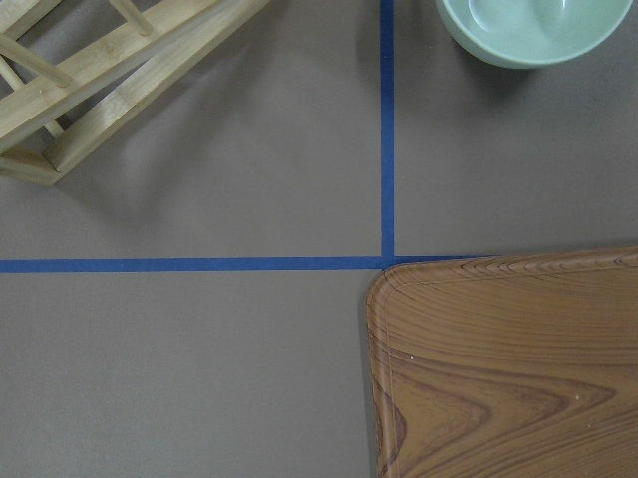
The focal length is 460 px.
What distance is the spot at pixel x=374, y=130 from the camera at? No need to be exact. approximately 14 in
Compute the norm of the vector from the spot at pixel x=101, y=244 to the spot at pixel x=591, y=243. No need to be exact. approximately 15 in
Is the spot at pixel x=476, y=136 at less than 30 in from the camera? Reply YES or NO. YES
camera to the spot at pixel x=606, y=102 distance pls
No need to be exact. approximately 14 in
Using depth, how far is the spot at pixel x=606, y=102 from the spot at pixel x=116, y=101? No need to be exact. approximately 15 in
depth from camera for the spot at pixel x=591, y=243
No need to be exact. approximately 14 in
